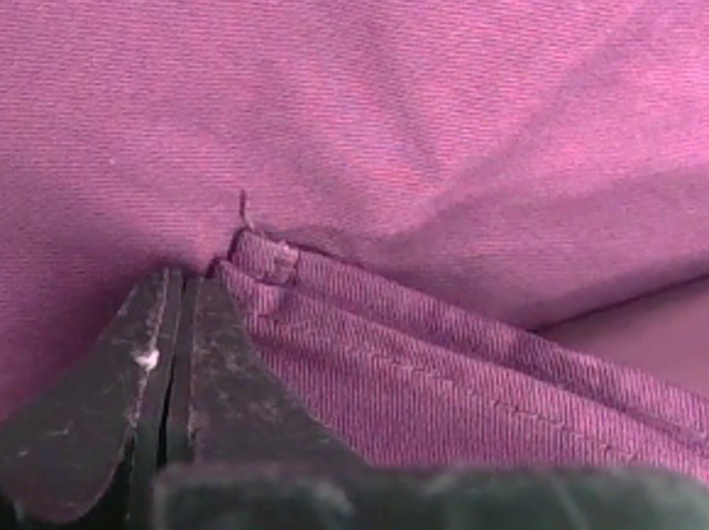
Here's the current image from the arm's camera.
[request] If you measured straight from pixel (x=543, y=370) to pixel (x=57, y=128) with a ruler, what would you get, in m?
[reply] about 0.082 metres
[request] If you measured straight from pixel (x=275, y=162) to pixel (x=451, y=399) with a ruler, what would you get, in m?
[reply] about 0.045 metres
[request] If you measured straight from pixel (x=453, y=247) to pixel (x=363, y=438) with a ruler, what would you get, in m?
[reply] about 0.035 metres
[request] Would you say pixel (x=275, y=162) sits under 0.3 metres away from the camera?
[reply] yes
[request] Tell me how far into the scene pixel (x=363, y=438) sits, measured from the camera. Use m.
[reply] about 0.146 metres
[request] What's the distance to pixel (x=223, y=392) from the camera position, in m?
[reply] about 0.096 metres
[request] Range to pixel (x=451, y=399), in m?
[reply] about 0.149 metres
[request] Guess how far pixel (x=453, y=247) is from the lens. Use m.
[reply] about 0.160 metres
